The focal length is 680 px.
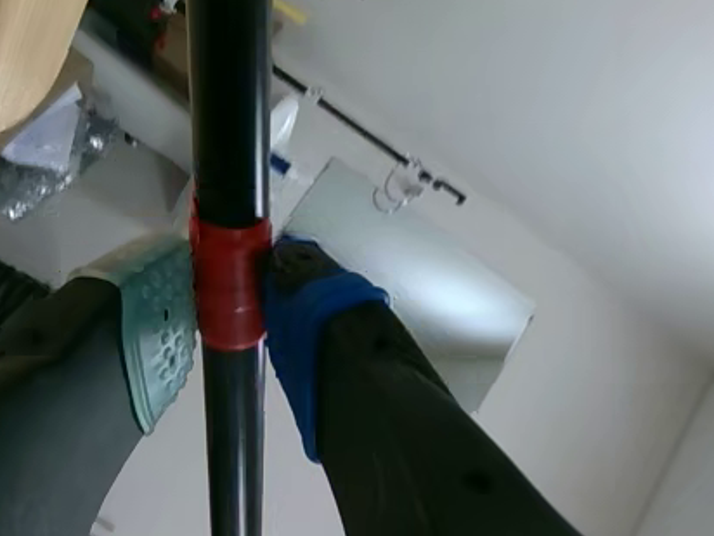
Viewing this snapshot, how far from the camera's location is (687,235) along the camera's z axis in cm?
204.4

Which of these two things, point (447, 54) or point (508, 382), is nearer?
point (447, 54)

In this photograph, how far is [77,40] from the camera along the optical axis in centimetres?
194.8

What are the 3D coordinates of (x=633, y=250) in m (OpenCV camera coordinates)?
(0.889, -0.058, 2.278)

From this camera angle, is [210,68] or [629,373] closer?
[210,68]

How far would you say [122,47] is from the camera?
2.036 meters

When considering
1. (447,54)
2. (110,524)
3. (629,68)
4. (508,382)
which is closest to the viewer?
(629,68)

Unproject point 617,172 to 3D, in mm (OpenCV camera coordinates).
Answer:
(732, -271, 1975)

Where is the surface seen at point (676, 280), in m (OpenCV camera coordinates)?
(1.029, 0.037, 2.290)

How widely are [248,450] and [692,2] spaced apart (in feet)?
4.971

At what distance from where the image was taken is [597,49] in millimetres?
1611

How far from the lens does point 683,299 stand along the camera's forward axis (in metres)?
2.358

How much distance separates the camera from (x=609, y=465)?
100.27 inches

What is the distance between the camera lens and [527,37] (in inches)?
67.04

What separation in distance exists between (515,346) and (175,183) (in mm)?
1366

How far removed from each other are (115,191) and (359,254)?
91.0 centimetres

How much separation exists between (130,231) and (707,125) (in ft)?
5.880

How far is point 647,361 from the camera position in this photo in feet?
8.577

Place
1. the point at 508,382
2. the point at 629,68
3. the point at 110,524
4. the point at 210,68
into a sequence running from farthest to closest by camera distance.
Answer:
1. the point at 508,382
2. the point at 110,524
3. the point at 629,68
4. the point at 210,68

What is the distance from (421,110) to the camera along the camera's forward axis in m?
2.276

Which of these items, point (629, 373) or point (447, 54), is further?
point (629, 373)

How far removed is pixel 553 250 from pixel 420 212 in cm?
52.0

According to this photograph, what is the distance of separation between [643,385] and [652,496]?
0.392 metres
